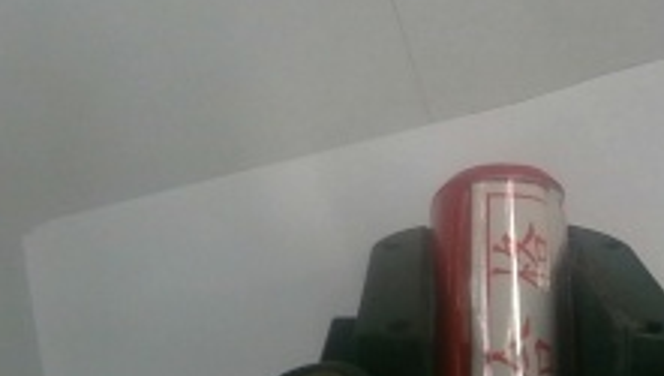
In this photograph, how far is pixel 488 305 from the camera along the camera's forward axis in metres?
0.09

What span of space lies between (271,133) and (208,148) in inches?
0.56

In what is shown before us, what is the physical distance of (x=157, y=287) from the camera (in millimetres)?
141

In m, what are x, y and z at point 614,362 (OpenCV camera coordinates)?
(0.032, 0.020, 0.070)

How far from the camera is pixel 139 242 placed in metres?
0.14

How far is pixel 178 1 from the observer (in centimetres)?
16.8

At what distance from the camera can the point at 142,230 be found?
0.479 ft

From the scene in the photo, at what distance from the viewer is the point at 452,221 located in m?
0.10

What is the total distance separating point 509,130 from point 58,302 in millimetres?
101

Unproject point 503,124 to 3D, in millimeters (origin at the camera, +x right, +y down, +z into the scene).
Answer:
(37, -14, 139)

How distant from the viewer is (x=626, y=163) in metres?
0.13

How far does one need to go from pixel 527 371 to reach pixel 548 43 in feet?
0.31

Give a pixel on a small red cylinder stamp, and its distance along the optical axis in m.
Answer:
[503, 314], 0.087 m

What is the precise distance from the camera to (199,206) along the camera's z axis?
14.5 centimetres

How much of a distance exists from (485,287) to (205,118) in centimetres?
8.7

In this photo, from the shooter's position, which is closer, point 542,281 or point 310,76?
point 542,281

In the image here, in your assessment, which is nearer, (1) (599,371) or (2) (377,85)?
(1) (599,371)

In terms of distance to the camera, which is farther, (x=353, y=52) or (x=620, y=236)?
(x=353, y=52)
